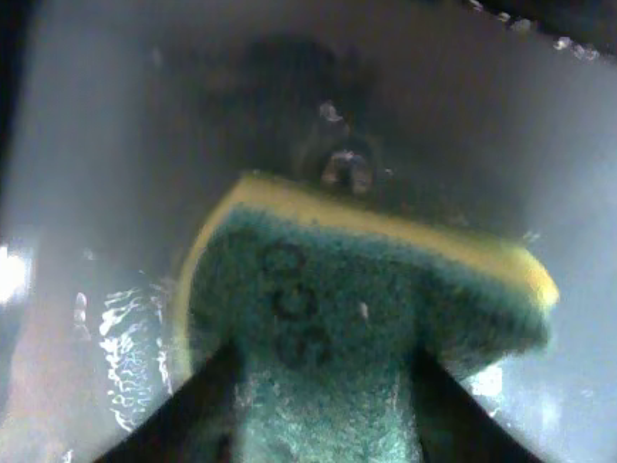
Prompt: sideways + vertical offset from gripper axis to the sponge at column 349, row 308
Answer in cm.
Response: right by 0 and up by 2

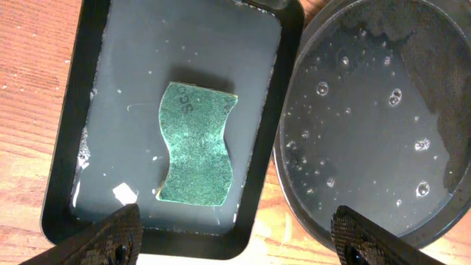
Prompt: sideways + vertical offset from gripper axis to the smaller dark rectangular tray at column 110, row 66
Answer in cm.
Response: left by 12 and up by 3

